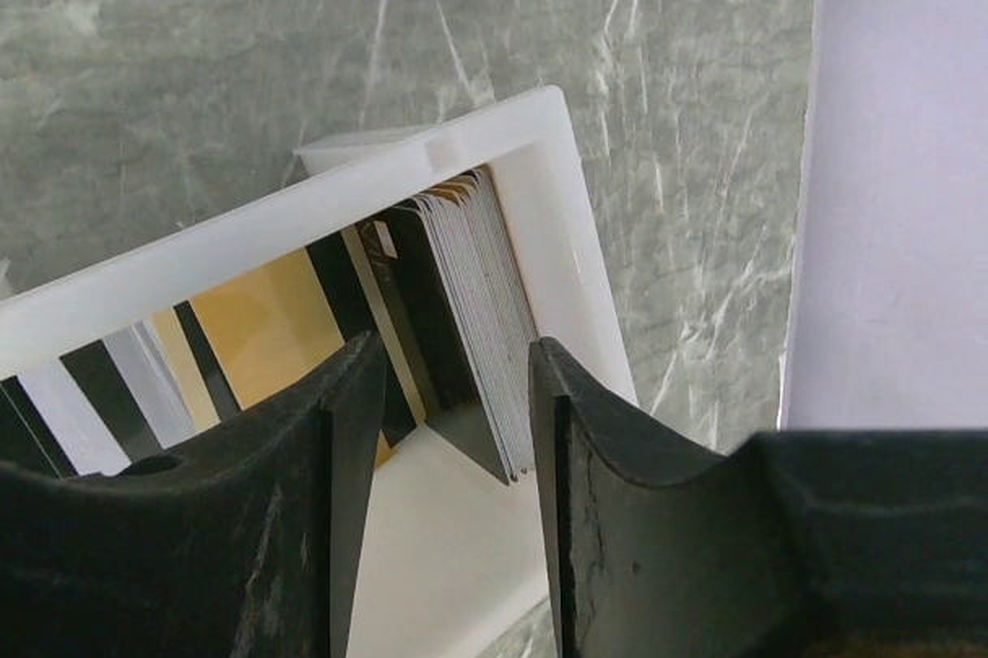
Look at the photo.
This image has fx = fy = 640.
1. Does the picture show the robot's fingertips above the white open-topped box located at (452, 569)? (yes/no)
Yes.
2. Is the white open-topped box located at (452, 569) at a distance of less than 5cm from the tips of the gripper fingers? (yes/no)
No.
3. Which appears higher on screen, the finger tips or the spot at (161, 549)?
The finger tips.
